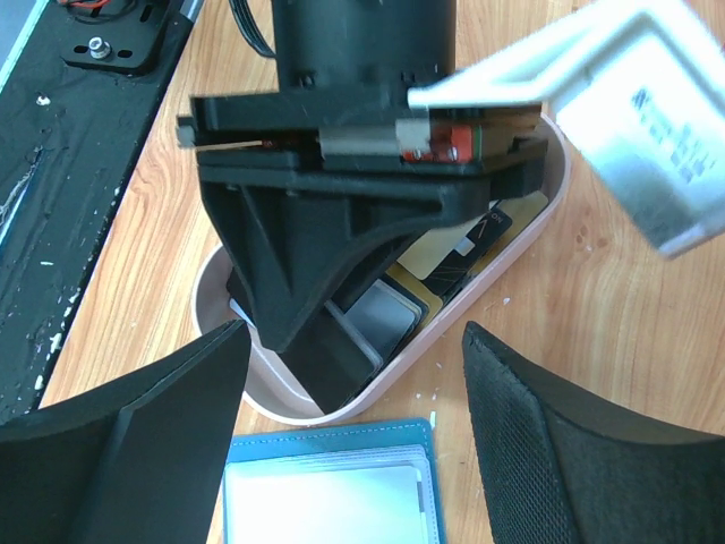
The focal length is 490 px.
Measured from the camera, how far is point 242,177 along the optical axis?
154 millimetres

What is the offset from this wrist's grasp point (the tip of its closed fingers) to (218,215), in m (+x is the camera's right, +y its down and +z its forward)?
(-0.048, -0.039, 0.026)

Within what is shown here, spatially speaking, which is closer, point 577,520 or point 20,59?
point 577,520

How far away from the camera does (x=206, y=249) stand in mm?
283

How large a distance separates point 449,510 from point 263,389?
105mm

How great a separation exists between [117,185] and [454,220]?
261mm

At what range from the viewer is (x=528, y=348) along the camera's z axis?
0.239 m

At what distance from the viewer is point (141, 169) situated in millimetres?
308

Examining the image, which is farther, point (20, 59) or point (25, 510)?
point (20, 59)

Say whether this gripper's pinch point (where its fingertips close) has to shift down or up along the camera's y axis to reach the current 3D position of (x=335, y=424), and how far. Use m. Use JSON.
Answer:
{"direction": "down", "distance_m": 0.056}

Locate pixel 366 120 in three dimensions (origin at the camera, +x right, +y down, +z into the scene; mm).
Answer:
(1, -37, 118)

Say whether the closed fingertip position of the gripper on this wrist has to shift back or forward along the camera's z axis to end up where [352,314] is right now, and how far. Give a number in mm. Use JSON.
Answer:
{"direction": "forward", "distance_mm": 84}

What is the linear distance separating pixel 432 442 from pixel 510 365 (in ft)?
0.456

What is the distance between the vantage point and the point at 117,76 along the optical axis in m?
0.332

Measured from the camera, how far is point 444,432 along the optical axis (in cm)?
23.3

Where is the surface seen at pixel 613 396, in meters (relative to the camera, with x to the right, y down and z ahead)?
(0.118, 0.058, 0.226)

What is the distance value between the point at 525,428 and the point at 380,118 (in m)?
0.075

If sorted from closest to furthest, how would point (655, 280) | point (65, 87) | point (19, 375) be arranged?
1. point (655, 280)
2. point (19, 375)
3. point (65, 87)

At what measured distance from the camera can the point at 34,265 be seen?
297 mm

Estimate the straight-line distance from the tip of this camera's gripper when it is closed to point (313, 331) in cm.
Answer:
7.0

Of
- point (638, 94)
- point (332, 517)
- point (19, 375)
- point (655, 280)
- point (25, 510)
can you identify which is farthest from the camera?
point (19, 375)

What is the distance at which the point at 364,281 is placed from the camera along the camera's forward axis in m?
0.195

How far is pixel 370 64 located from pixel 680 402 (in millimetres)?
207

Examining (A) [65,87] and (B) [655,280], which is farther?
(A) [65,87]

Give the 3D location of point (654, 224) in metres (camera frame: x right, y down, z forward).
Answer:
(0.058, -0.009, 0.096)

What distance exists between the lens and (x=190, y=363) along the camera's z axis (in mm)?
108

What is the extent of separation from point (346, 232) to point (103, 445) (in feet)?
0.302
